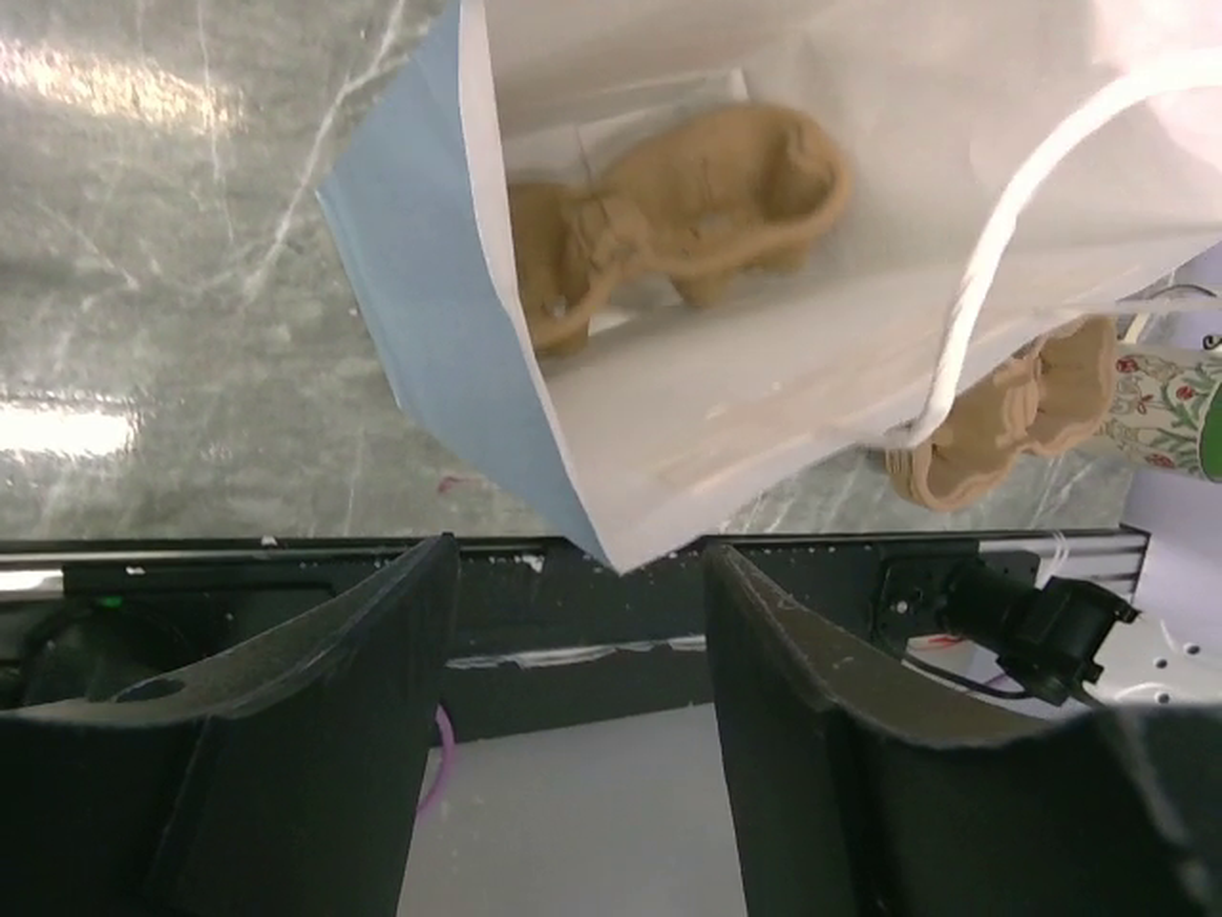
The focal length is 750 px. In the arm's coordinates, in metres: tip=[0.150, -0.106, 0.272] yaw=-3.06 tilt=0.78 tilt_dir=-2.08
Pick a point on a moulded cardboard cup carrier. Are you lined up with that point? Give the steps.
Moulded cardboard cup carrier: pixel (667, 201)
Spot straight below the gripper: (344, 379)
Gap right in the image ≈ 0.137 m
Gap up in the image ≈ 0.086 m
Image right, in the arm's axes = (cos(yaw), sin(yaw)) = (cos(-3.06), sin(-3.06)) = (-0.997, -0.082)
Image up, in the arm's axes = (-sin(yaw), cos(yaw)) = (0.082, -0.997)
Move = gap right × image right + gap up × image up = 0.137 × (-0.997, -0.082) + 0.086 × (0.082, -0.997) = (-0.130, -0.097) m
Target = tip + move = (0.150, -0.106) + (-0.130, -0.097) = (0.020, -0.203) m
Length of the move = √((-0.130)² + (-0.097)²) = 0.162 m
Lined up (within 0.02 m)? 0.162 ≥ 0.02, so no
